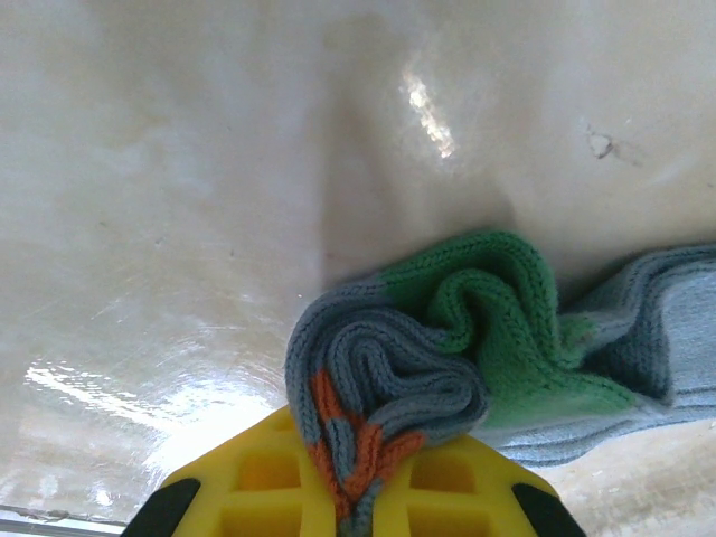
The camera sees the point at column 297, row 156 at a depth of 60 millimeters.
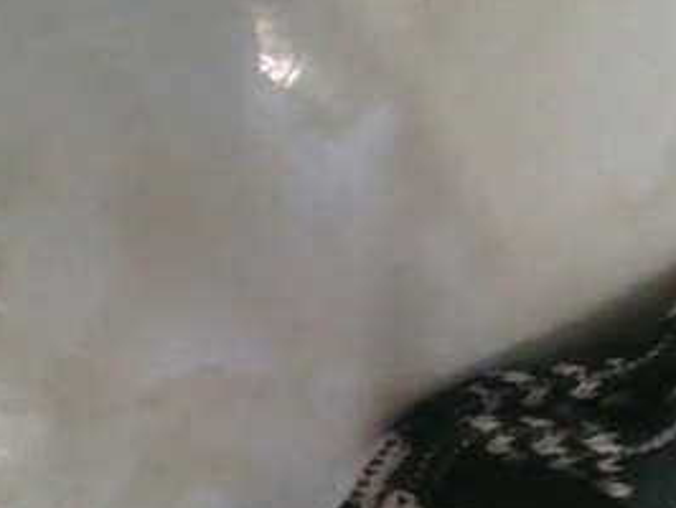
The camera sees the point at column 501, row 410 at a depth of 108 millimeters.
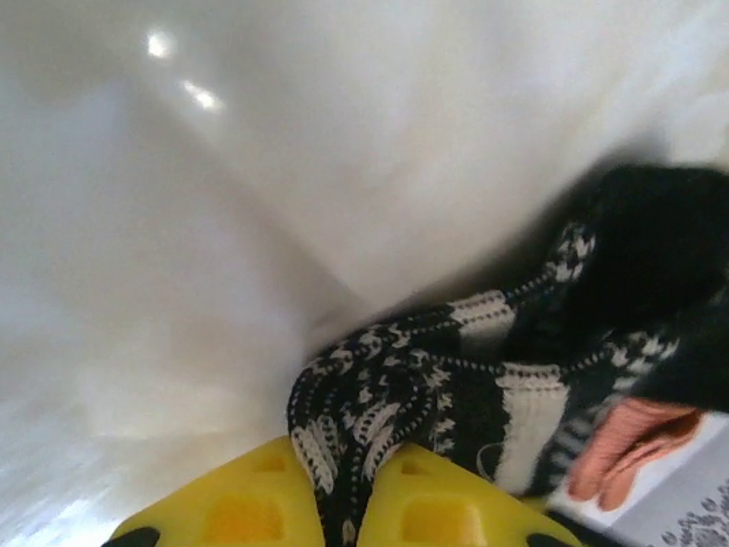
The camera sees the point at column 640, row 314 at a depth of 111 millimeters.
